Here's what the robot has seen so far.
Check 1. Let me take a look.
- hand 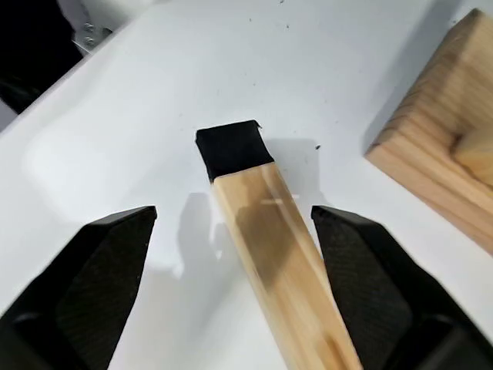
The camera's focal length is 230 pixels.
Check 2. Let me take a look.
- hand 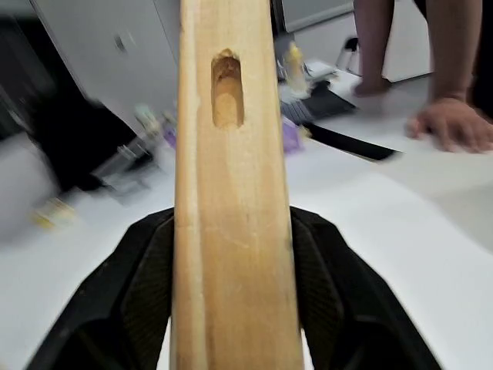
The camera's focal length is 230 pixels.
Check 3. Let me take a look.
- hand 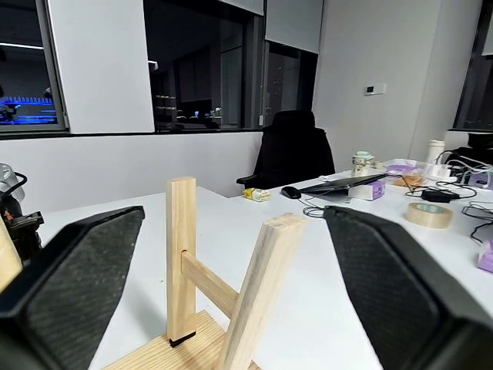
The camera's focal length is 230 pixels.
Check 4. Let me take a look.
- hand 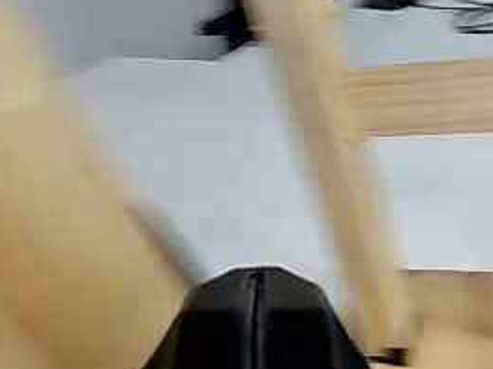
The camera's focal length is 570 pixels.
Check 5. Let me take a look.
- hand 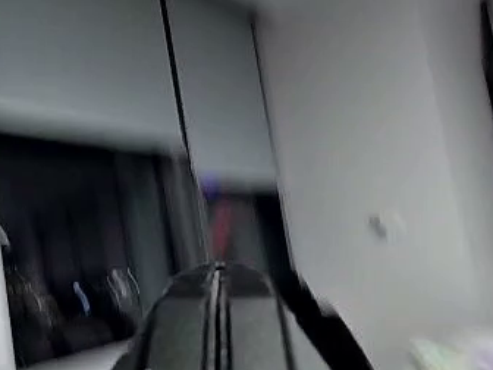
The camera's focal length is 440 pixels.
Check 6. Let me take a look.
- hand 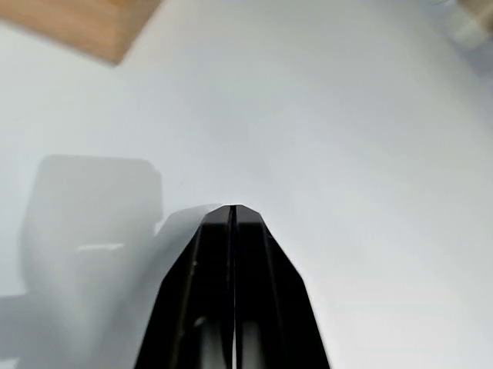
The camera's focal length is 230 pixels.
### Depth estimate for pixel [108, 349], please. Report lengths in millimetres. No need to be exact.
78 millimetres, roughly.

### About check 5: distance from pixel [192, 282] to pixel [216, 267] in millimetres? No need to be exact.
Approximately 8 millimetres.

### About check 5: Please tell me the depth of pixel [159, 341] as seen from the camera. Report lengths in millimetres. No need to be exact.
I'd say 67 millimetres.

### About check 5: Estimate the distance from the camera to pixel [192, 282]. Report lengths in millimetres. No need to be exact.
The camera is 81 millimetres from pixel [192, 282].

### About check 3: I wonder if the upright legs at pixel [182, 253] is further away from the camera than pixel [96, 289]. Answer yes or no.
yes

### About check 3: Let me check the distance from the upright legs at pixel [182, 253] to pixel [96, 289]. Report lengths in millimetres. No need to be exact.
My estimate is 216 millimetres.

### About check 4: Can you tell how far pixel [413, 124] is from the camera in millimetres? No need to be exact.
Approximately 213 millimetres.

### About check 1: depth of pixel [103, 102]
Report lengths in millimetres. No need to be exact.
147 millimetres or so.

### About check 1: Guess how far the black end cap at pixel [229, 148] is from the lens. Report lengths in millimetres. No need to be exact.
About 148 millimetres.

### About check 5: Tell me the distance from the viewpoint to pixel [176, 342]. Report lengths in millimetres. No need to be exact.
Pixel [176, 342] sits about 67 millimetres away.

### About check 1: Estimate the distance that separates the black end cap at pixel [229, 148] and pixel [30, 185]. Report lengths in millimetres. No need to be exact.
Somewhere around 116 millimetres.

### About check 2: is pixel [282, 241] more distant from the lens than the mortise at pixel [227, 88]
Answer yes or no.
no

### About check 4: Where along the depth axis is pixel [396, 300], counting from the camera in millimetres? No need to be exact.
Roughly 252 millimetres from the viewpoint.

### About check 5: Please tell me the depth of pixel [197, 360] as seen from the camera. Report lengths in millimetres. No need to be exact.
It's roughly 64 millimetres from the lens.

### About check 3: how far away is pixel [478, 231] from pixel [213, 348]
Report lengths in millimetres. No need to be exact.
Roughly 852 millimetres.

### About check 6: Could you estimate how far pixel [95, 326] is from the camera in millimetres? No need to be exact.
Maybe 81 millimetres.

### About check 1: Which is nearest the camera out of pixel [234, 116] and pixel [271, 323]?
Pixel [271, 323] sits closer.

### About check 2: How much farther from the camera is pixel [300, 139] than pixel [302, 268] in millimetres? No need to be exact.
It's 512 millimetres farther away.

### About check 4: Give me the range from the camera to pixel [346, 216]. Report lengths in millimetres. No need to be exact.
Around 229 millimetres.

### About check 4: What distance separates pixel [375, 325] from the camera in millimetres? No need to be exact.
Close to 250 millimetres.

